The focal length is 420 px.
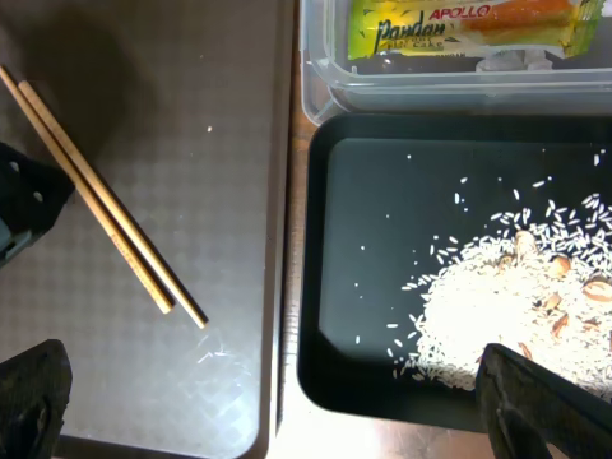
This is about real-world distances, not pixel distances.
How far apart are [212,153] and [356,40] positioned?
0.408 feet

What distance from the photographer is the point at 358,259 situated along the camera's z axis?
292mm

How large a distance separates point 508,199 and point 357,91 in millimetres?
120

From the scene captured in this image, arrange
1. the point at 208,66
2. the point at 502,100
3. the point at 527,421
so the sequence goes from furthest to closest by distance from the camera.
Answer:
the point at 208,66, the point at 502,100, the point at 527,421

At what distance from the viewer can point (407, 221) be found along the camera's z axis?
28.7cm

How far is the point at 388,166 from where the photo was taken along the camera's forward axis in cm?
28.5

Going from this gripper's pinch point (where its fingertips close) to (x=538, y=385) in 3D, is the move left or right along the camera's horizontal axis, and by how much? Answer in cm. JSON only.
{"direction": "right", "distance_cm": 5.1}

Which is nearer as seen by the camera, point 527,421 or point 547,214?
point 527,421

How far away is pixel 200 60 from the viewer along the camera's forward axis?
29.3 centimetres

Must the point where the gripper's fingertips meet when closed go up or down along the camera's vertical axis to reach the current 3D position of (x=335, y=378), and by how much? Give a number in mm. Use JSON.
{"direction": "down", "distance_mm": 72}

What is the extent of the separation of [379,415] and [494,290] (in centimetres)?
11.2

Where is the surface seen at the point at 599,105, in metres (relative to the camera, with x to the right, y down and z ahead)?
(0.173, -0.074, 0.260)

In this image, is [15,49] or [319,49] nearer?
[319,49]

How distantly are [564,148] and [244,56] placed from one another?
0.715 feet

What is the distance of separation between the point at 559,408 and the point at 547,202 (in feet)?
0.771

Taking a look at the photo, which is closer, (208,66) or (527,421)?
(527,421)

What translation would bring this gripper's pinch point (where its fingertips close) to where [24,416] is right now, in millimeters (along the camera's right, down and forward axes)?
(-46, 2, -19)

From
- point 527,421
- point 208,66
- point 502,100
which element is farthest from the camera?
point 208,66

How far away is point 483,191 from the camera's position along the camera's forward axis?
0.280 meters

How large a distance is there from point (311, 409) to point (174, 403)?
0.108 meters

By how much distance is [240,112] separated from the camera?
29.3 centimetres

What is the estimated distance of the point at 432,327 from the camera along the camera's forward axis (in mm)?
290

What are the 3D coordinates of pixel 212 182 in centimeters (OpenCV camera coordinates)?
(-6.9, -3.4, 29.9)

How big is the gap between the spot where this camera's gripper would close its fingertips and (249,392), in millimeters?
232

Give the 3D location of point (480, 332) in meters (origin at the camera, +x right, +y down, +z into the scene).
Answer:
(0.115, 0.068, 0.286)

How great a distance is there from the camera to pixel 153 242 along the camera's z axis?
308 millimetres

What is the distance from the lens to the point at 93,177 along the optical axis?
30.6 centimetres
